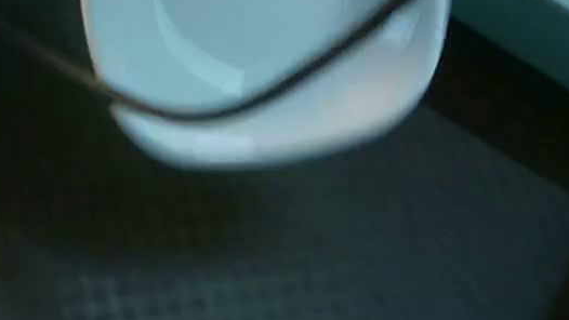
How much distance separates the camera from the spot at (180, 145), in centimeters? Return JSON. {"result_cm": 36.6}
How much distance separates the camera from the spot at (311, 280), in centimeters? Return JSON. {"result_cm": 44.2}
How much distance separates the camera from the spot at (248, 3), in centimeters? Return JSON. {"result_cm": 36.8}
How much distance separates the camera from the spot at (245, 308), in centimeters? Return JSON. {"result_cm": 42.8}
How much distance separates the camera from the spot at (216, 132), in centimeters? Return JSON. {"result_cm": 36.8}
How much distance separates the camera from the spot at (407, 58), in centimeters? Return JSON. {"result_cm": 36.2}
